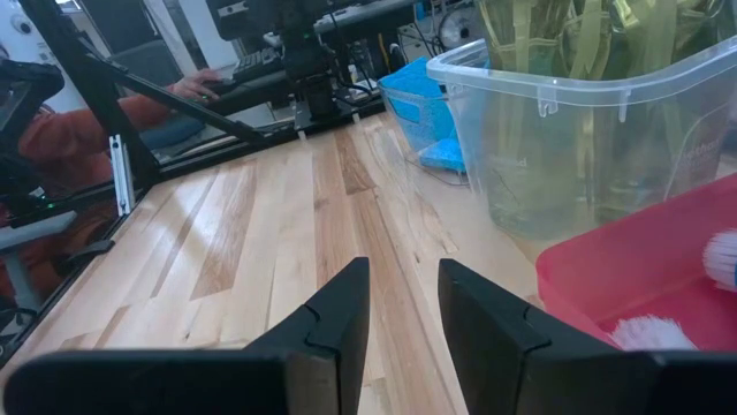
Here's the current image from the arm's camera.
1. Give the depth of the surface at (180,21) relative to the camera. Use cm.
324.5 centimeters.
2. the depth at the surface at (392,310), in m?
0.275 meters.
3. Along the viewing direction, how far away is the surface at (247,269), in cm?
39.9 centimeters.
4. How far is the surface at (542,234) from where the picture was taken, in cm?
30.1 centimeters.
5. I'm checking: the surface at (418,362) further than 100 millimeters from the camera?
Yep.
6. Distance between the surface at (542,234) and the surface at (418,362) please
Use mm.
146 millimeters.
